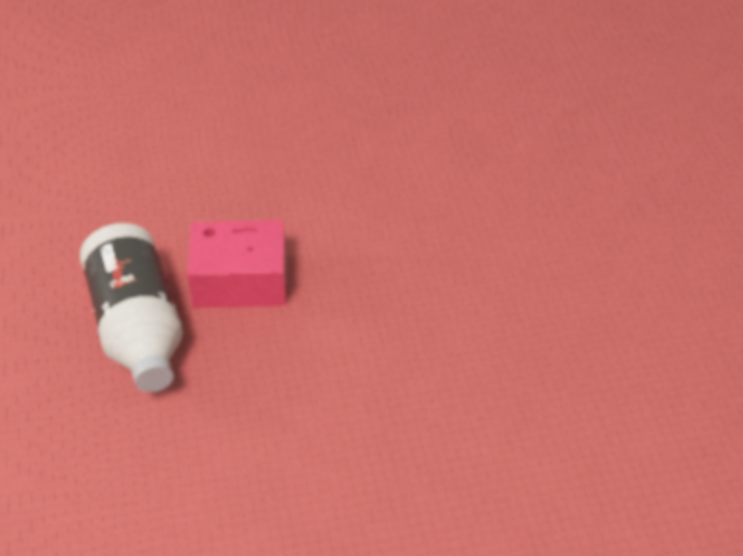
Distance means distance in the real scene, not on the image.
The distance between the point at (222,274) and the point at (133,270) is 0.07 m.
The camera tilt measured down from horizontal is 46 deg.
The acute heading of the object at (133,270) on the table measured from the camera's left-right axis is 72 deg.
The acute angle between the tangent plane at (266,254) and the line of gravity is 90 deg.
